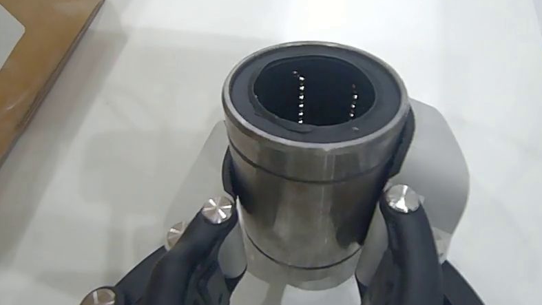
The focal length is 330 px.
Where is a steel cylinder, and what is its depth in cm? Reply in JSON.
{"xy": [310, 133], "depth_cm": 8.0}
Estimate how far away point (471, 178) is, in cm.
14.7
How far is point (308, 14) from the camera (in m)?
0.206
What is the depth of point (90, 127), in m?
0.186
